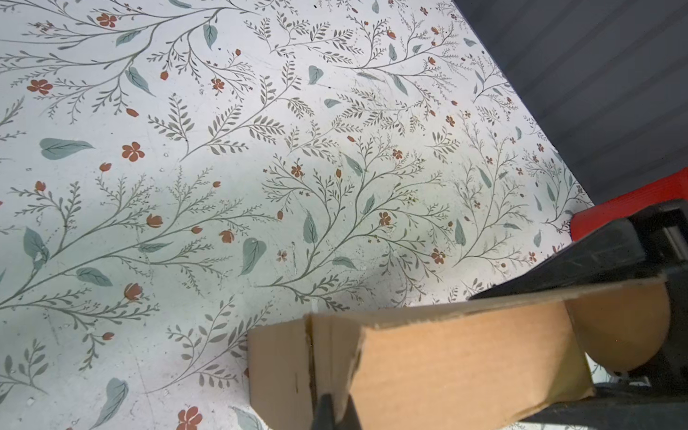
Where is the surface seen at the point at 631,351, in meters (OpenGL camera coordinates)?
(0.138, -0.062, -0.154)

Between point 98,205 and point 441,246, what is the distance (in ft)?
1.087

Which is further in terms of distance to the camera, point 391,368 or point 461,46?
point 461,46

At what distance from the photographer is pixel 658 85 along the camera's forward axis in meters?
0.517

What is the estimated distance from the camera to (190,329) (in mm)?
229

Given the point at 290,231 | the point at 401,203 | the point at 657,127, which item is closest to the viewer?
the point at 290,231

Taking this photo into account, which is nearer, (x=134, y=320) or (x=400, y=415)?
(x=400, y=415)

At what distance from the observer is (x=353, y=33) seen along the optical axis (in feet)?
1.480

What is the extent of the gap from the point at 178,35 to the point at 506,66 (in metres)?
0.609

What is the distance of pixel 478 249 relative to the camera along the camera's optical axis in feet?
1.305

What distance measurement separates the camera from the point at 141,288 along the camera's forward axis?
0.742 ft

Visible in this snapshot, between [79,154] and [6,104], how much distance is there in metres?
0.059

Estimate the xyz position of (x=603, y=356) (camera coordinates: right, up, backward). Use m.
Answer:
(0.133, -0.068, -0.163)

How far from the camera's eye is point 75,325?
202 millimetres

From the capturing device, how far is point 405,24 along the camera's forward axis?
1.703 ft

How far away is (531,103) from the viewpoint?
2.139ft

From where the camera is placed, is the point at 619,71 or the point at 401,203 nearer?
the point at 401,203

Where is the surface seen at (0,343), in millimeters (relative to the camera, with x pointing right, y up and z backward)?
(-210, -73, -183)

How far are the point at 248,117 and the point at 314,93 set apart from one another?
91 mm

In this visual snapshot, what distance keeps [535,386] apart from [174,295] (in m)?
0.234

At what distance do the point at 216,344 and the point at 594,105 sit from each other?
27.30 inches

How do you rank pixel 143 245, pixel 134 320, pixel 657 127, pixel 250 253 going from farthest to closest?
pixel 657 127, pixel 250 253, pixel 143 245, pixel 134 320

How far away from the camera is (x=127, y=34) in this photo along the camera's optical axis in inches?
11.83
